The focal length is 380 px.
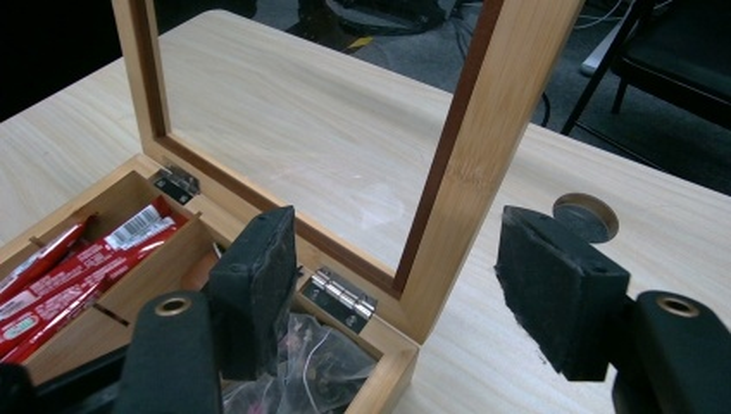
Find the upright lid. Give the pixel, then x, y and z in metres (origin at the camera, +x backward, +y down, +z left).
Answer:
(481, 147), at (-0.121, -0.019, -0.038)

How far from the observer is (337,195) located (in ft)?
0.598

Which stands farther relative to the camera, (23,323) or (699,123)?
(699,123)

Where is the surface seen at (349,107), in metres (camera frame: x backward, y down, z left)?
(-0.160, -0.042, 0.007)

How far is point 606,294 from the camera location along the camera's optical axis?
0.062 meters

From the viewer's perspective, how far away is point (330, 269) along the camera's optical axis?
194 millimetres

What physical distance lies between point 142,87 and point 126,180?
2.53 inches

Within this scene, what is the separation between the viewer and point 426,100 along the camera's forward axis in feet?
0.457

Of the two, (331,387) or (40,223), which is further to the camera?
(40,223)

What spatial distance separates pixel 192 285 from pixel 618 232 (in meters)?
0.311

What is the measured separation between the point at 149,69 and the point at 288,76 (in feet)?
0.345

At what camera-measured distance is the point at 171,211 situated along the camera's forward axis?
252 millimetres

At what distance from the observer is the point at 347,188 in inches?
6.97

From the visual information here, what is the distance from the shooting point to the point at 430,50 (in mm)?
128

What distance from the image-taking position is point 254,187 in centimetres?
21.4

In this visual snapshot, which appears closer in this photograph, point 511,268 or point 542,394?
point 511,268

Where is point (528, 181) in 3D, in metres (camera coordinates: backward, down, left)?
(-0.326, -0.021, -0.143)
